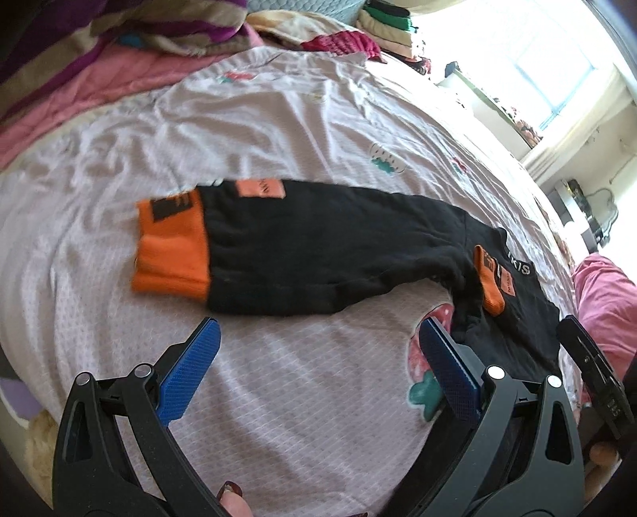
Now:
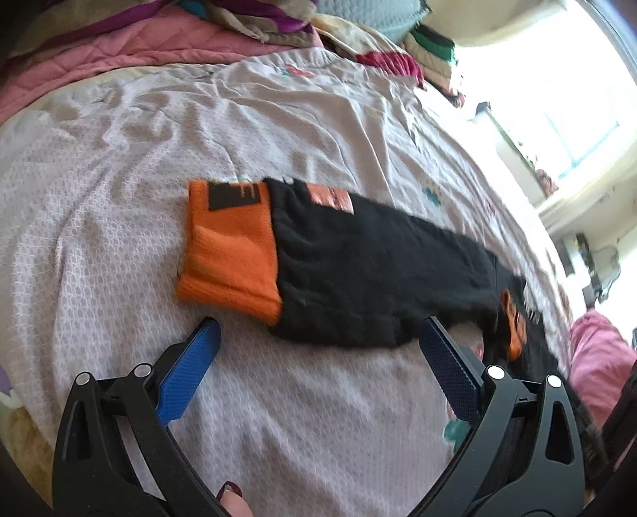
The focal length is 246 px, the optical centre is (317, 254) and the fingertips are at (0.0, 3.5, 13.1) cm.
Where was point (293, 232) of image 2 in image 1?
[222, 225]
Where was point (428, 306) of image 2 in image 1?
[370, 270]
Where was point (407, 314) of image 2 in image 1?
[343, 281]
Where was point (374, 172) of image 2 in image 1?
[311, 155]
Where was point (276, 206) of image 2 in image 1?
[207, 207]
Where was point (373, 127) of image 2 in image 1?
[312, 113]
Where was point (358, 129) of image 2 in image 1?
[294, 118]
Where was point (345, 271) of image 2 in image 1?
[272, 250]
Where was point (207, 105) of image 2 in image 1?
[150, 133]
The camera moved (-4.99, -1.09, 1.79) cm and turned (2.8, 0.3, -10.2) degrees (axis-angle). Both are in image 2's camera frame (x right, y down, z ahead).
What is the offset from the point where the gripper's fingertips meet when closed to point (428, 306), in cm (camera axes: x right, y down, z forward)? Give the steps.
In image 1: (370, 270)
Lens distortion: too large to triangulate
Depth by eye ≈ 17.3 cm
Right of the camera ≈ 8.5 cm
Down from the camera ≈ 4.0 cm
Offset = (right, down, depth) - fingertips = (8.5, 4.0, 17.3) - (0.0, 3.5, 13.1) = (8.5, 0.5, 4.2) cm
Is that point where the fingertips would close? no
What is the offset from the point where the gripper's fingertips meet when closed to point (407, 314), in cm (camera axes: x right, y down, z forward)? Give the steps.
In image 1: (343, 281)
Lens distortion: too large to triangulate
Depth by eye ≈ 16.1 cm
Right of the camera ≈ 6.3 cm
Down from the camera ≈ 4.2 cm
Offset = (right, down, depth) - fingertips = (6.3, 4.2, 16.1) - (0.0, 3.5, 13.1) = (6.3, 0.7, 3.0) cm
Is that point where the fingertips would close? no
